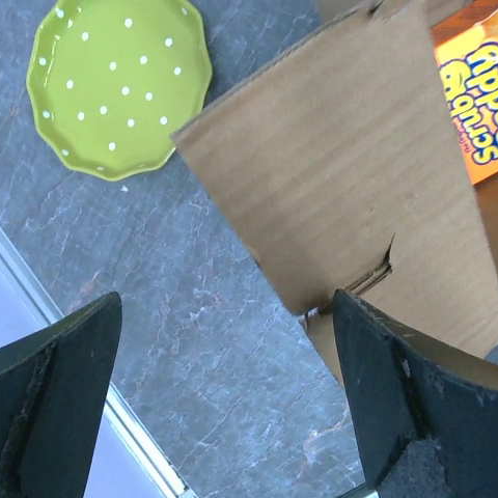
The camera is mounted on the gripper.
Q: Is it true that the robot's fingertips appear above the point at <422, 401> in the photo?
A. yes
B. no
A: A.
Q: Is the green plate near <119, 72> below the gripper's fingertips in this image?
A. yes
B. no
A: B.
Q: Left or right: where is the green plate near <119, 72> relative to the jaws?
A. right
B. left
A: B.
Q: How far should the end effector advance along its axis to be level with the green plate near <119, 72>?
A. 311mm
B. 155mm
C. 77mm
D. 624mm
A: A.
